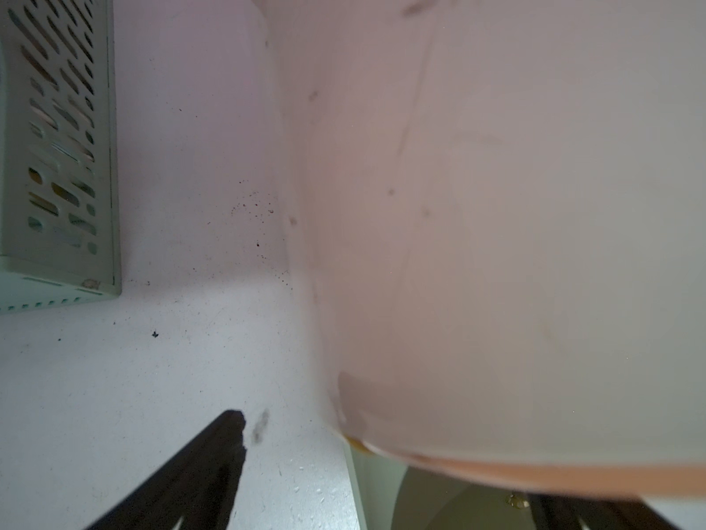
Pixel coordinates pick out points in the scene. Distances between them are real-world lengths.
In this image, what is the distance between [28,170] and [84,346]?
0.109 meters

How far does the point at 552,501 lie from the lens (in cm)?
7.6

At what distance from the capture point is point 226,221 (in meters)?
0.247

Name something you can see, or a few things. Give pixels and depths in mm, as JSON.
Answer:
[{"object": "mint-green file holder", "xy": [54, 160], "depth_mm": 179}]

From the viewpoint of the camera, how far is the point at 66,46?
206mm

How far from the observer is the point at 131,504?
0.215ft

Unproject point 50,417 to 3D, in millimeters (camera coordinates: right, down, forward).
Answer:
(-187, 88, 204)

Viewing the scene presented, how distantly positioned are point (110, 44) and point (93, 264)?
0.178 m

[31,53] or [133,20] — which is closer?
[31,53]

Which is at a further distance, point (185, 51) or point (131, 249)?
point (185, 51)

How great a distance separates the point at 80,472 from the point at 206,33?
0.326 metres

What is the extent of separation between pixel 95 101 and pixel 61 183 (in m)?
0.082

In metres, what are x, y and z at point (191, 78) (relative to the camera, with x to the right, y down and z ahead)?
(-0.137, -0.150, 0.266)

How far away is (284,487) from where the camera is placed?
21.7cm

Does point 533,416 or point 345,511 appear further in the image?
point 345,511

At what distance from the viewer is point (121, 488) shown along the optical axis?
203 mm

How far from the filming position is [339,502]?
22.0 cm

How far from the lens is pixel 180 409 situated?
0.216 metres
